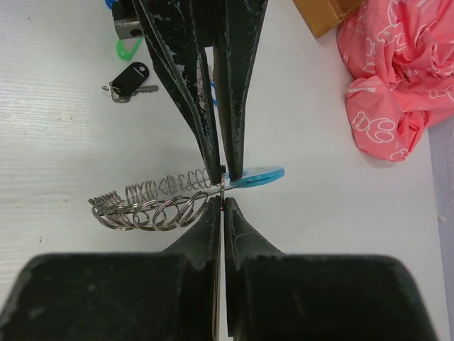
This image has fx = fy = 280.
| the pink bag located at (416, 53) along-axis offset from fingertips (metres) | 0.314 |
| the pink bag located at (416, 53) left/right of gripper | right |
